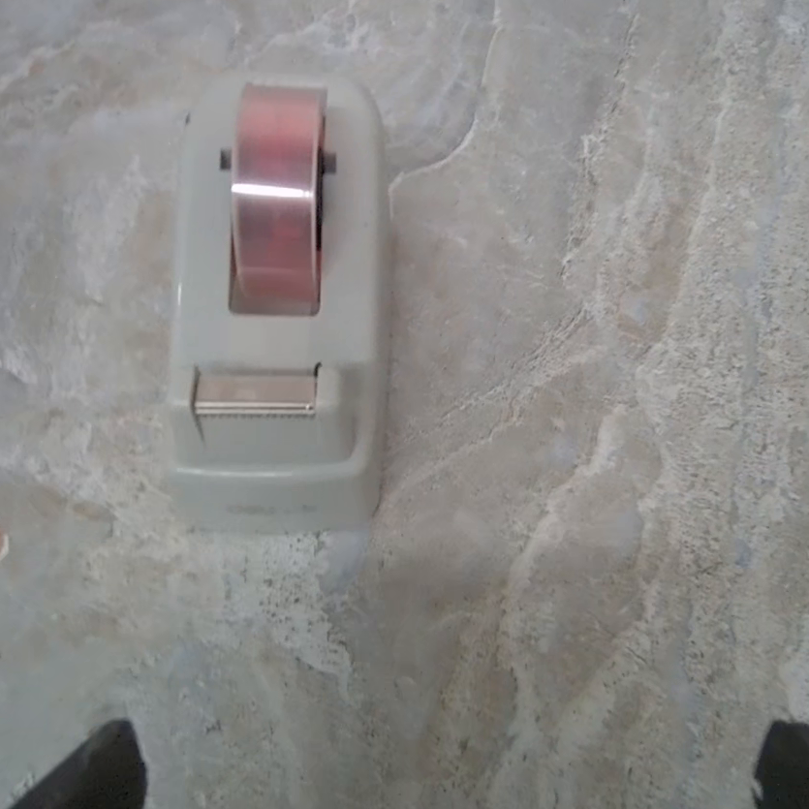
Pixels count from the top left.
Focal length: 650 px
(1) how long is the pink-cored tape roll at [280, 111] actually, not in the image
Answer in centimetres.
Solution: approximately 5.5 cm
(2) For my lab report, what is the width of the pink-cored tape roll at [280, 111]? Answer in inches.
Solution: approximately 0.8 in
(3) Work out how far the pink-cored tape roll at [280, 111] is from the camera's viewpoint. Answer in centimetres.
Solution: approximately 16.4 cm
